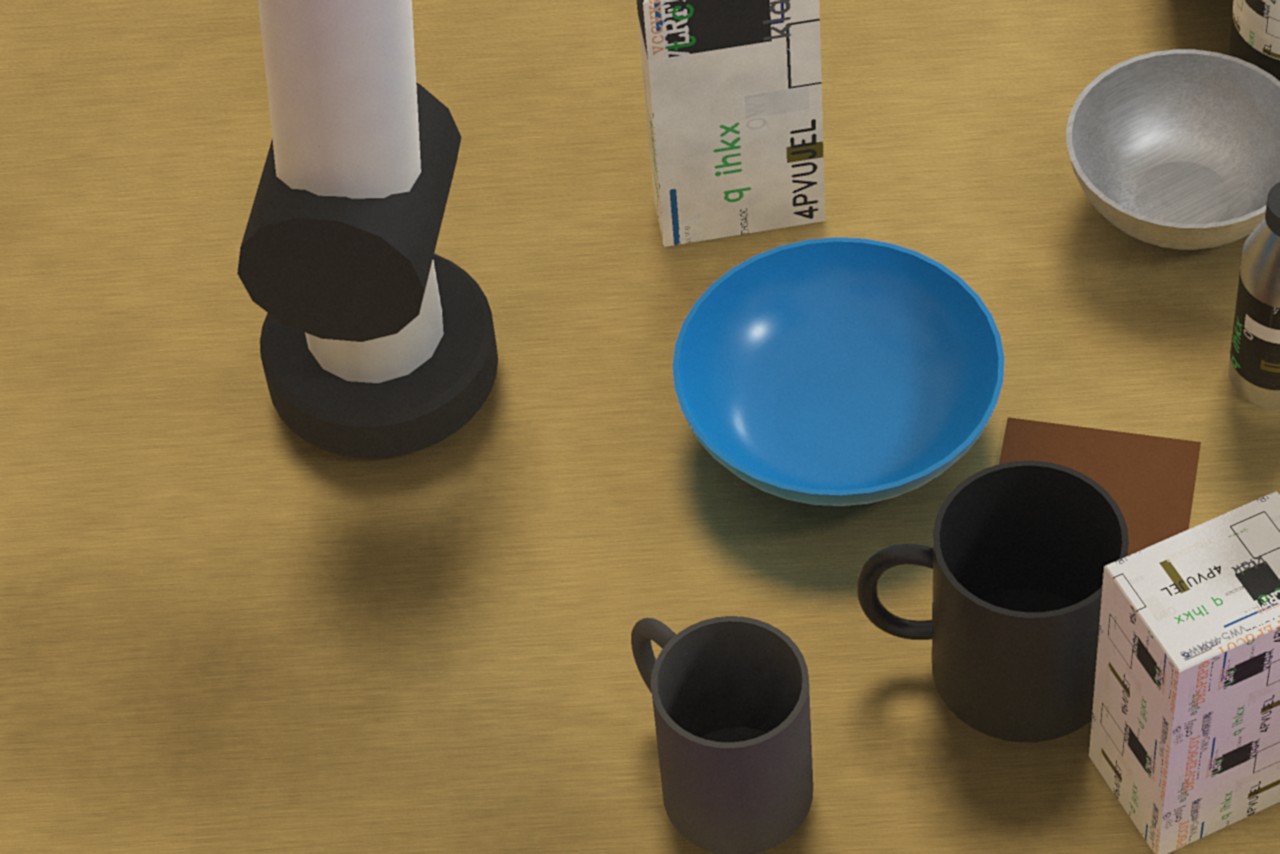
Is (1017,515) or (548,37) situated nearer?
(1017,515)

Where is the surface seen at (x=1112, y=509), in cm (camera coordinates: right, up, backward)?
(22.4, -3.9, -159.1)

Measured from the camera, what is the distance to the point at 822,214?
1849 mm

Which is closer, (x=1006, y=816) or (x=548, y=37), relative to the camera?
(x=1006, y=816)

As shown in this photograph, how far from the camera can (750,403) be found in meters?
1.772

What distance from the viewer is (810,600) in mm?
1698

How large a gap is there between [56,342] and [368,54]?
1.155 feet

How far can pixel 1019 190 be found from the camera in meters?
1.859

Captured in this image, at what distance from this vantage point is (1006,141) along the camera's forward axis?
6.175ft

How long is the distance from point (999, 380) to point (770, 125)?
0.627ft

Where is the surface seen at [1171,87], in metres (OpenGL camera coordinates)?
(0.294, 0.188, -1.857)

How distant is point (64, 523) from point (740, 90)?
42.1 cm

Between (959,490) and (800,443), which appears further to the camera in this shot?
(800,443)

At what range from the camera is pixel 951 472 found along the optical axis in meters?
1.742

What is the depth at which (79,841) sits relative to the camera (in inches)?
64.45

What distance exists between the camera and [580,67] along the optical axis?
1.938 meters

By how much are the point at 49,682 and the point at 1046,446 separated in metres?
0.526
